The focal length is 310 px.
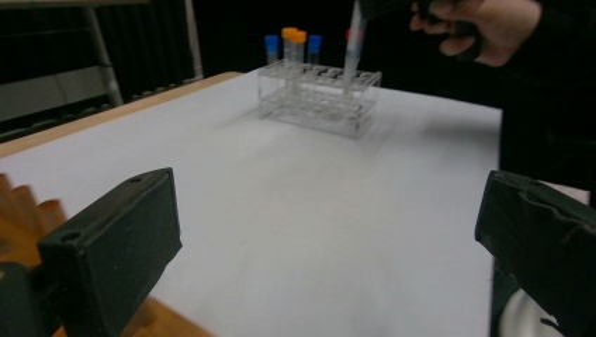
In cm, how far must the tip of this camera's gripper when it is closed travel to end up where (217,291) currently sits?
13.7

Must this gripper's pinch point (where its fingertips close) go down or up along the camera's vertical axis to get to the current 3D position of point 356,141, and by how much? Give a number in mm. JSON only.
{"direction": "up", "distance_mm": 45}

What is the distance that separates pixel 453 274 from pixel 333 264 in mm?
88

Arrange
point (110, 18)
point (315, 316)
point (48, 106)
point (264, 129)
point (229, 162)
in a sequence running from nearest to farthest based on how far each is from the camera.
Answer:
point (315, 316) → point (229, 162) → point (264, 129) → point (48, 106) → point (110, 18)

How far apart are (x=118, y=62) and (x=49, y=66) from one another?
442 millimetres

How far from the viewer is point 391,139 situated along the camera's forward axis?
40.9 centimetres

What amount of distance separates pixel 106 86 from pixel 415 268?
188.8 centimetres

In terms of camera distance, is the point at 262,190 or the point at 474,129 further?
the point at 474,129

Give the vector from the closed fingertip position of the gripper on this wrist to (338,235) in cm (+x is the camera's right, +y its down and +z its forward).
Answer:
(2.4, 4.8, 14.2)

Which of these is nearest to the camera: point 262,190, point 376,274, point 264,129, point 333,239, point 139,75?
point 376,274

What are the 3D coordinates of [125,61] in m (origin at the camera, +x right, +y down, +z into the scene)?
(-1.234, -0.775, 2.170)

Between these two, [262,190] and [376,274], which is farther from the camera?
[262,190]

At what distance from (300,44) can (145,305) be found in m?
0.360

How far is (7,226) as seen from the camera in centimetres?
14.0

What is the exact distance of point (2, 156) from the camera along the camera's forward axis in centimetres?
39.2

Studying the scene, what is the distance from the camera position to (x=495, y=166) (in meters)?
0.356

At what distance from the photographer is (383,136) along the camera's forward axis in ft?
1.369

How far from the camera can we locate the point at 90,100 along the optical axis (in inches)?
79.37

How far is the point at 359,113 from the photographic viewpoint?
0.388 metres

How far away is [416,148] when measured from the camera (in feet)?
1.279

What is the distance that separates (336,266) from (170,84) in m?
2.686

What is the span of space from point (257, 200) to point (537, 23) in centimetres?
33.0

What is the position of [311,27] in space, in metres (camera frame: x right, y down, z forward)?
(0.048, -0.513, 1.100)

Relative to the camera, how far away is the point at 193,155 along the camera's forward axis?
367 mm

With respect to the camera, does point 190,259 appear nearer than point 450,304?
No

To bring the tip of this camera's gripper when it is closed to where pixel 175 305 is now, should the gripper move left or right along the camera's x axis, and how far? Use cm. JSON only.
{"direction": "left", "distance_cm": 9.0}

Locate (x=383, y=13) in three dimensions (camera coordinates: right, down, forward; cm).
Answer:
(8.9, -16.3, 31.7)
